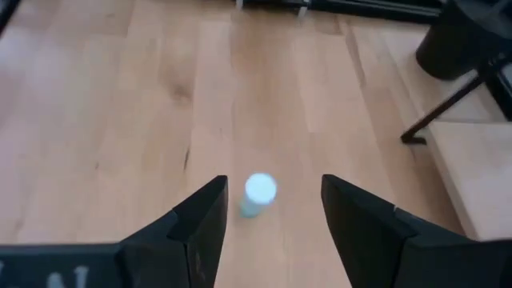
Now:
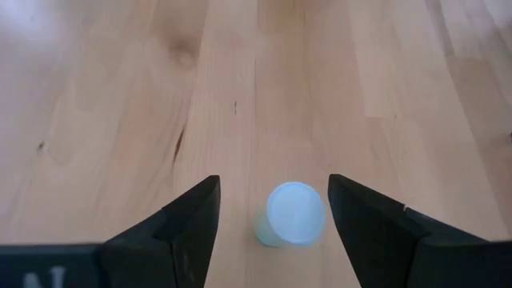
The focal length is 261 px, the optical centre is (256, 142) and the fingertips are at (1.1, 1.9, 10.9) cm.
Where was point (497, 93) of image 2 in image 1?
[393, 110]
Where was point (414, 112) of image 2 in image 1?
[339, 127]
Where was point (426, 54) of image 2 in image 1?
[347, 86]
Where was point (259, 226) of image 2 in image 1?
[242, 205]
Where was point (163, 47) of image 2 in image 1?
[167, 92]
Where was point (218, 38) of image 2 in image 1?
[204, 83]
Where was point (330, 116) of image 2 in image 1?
[284, 132]
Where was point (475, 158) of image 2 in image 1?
[377, 154]
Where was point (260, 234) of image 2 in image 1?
[243, 211]
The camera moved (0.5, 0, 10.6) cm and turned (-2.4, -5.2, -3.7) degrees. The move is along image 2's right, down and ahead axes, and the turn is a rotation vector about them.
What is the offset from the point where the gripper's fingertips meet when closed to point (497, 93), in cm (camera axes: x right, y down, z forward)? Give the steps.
Same point in image 1: (393, 110)
Lens distortion: small
With the camera's turn undone = (393, 110) rotated by (2.4, 5.2, 3.7) degrees = (428, 107)
Disparity in x = 428 - 497 = -69 px
Pixels from centre = 428 - 256 = 172 px
Depth = (focal length * move right - pixels from centre * move ahead) / disparity = (261 * 0.5 - 172 * 10.6) / (-69) = (130.5 - 1823.2) / (-69) = -1692.7 / (-69) = 24.5 cm
Right of the camera ≈ 23.0 cm
Down from the camera ≈ -4.7 cm
From the fingertips = (right, down, depth) - fingertips = (23.0, -4.7, 24.5) - (1.1, 1.9, 10.9) = (21.9, -6.6, 13.6) cm
Between the fingers? no
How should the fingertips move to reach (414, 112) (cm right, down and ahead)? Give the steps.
Same point in image 1: (339, 127)
Lens distortion: small
With the camera's turn undone = (339, 127) rotated by (2.4, 5.2, 3.7) degrees = (367, 122)
Disparity in x = 367 - 414 = -47 px
Pixels from centre = 367 - 256 = 111 px
Depth = (focal length * move right - pixels from centre * move ahead) / disparity = (261 * 0.5 - 111 * 10.6) / (-47) = (130.5 - 1176.6) / (-47) = -1046.1 / (-47) = 22.3 cm
Right of the camera ≈ 13.7 cm
Down from the camera ≈ -2.6 cm
From the fingertips = (right, down, depth) - fingertips = (13.7, -2.6, 22.3) - (1.1, 1.9, 10.9) = (12.6, -4.5, 11.4) cm
Between the fingers? no
